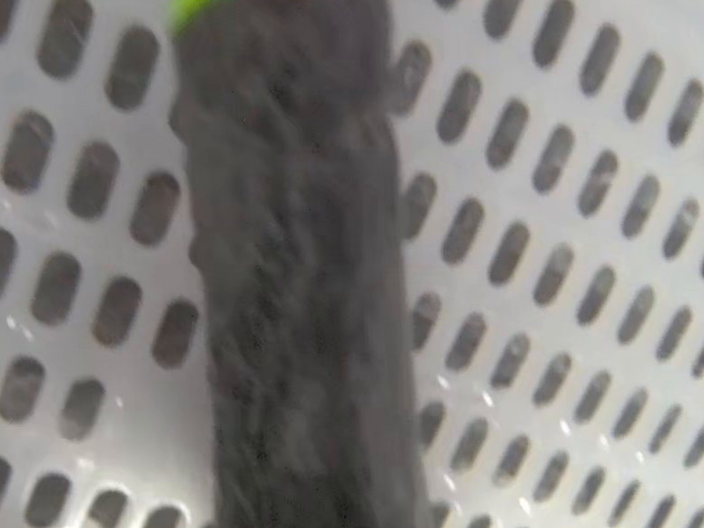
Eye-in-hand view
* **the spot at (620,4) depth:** 104 millimeters
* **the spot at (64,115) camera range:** 80 millimeters
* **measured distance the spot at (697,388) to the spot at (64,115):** 120 millimeters
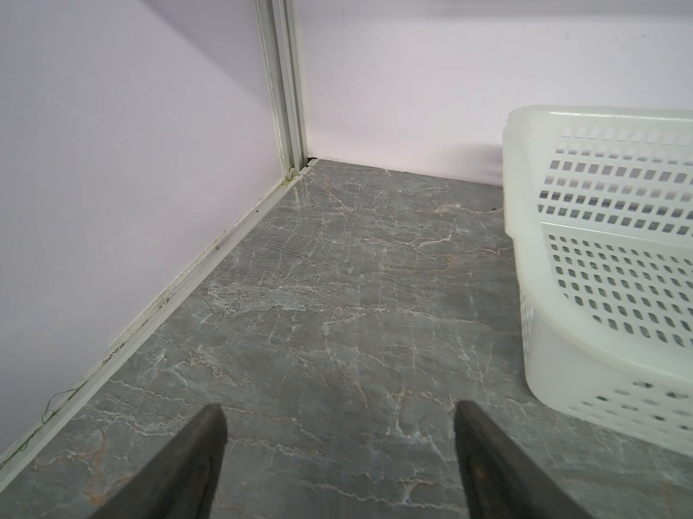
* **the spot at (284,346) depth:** 229 millimeters
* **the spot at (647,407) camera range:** 143 millimeters
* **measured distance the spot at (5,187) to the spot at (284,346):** 214 millimeters
